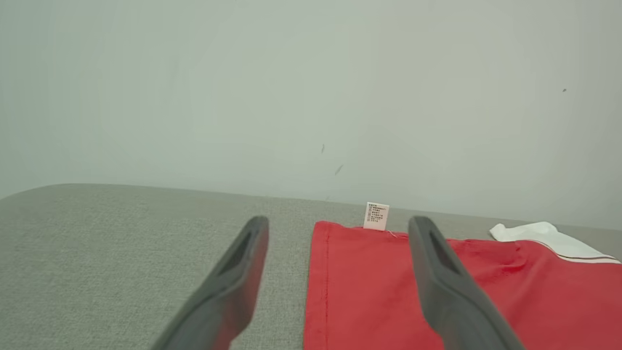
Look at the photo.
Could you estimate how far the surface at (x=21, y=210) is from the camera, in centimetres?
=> 37.1 cm.
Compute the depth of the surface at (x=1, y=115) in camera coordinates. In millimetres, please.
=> 528 mm.
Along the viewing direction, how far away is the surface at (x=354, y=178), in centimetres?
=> 60.0 cm.
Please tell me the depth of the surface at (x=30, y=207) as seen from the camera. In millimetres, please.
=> 381 mm.
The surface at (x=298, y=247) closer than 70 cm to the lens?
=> Yes.
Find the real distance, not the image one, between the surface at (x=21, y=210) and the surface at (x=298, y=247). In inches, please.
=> 11.4 in.
